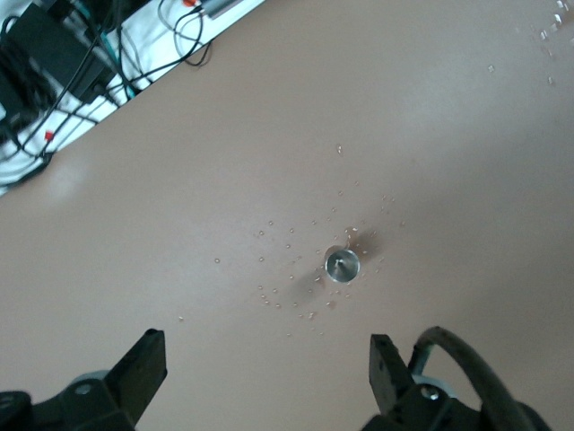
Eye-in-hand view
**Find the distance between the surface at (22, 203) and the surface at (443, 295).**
approx. 785 millimeters

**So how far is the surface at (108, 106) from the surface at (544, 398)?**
approx. 921 millimeters

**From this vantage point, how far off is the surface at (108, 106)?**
approx. 634 millimeters

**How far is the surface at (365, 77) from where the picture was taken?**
approx. 603 millimeters

